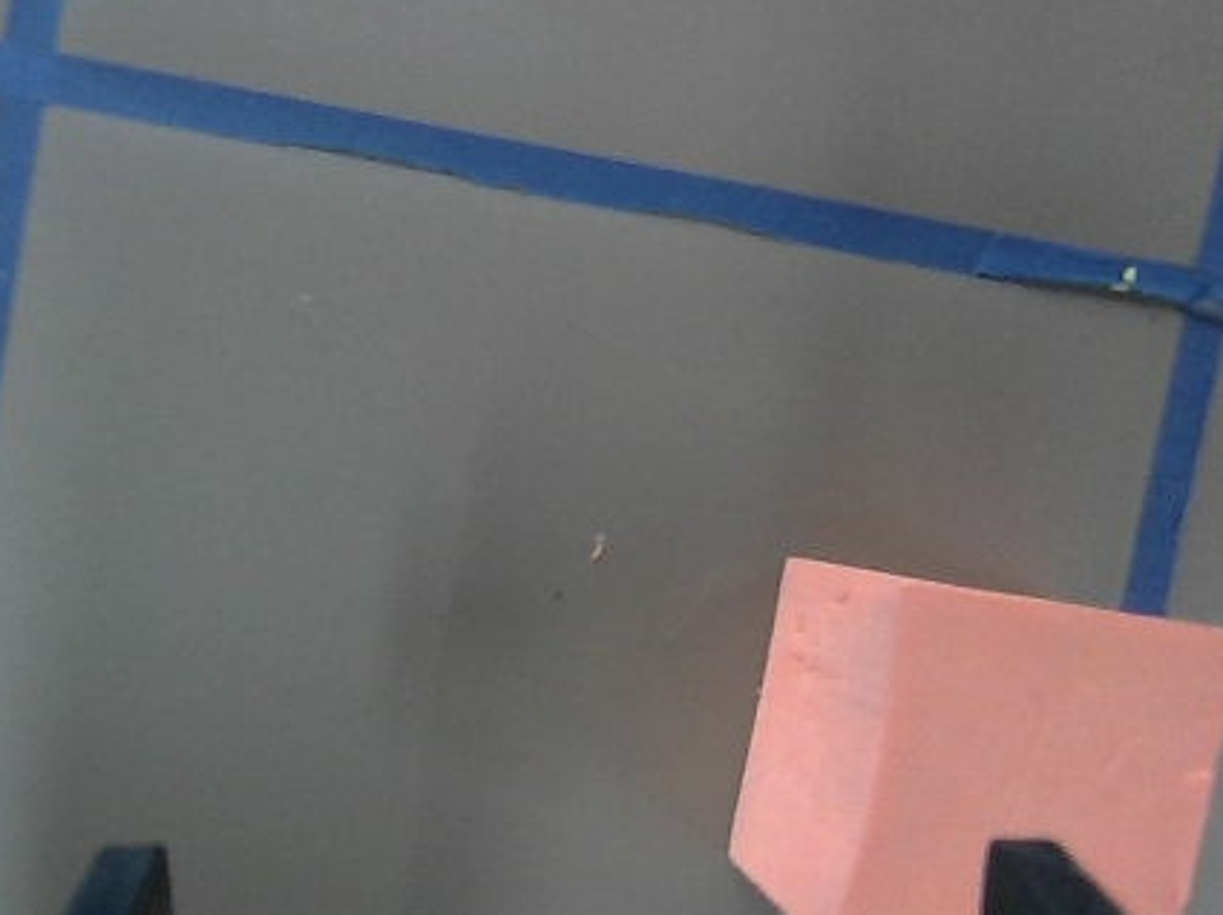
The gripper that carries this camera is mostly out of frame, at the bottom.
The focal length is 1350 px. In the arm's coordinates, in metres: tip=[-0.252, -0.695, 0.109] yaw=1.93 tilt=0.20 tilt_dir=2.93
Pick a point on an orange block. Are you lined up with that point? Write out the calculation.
Orange block: at (942, 720)
Spot straight below the gripper: (482, 731)
Offset right in the picture ~ 0.070 m
Offset up in the picture ~ 0.009 m
Picture right, in the arm's axes = (cos(yaw), sin(yaw)) = (cos(1.93), sin(1.93)) = (-0.352, 0.936)
Picture up, in the arm's axes = (-sin(yaw), cos(yaw)) = (-0.936, -0.352)
Move = offset right * picture right + offset up * picture up = 0.070 * (-0.352, 0.936) + 0.009 * (-0.936, -0.352) = (-0.033, 0.062) m
Goal = tip + move = (-0.252, -0.695) + (-0.033, 0.062) = (-0.285, -0.633) m
Length of the move = sqrt((-0.033)**2 + 0.062**2) = 0.070 m
Lined up (within 0.02 m)? 0.070 >= 0.02, so no
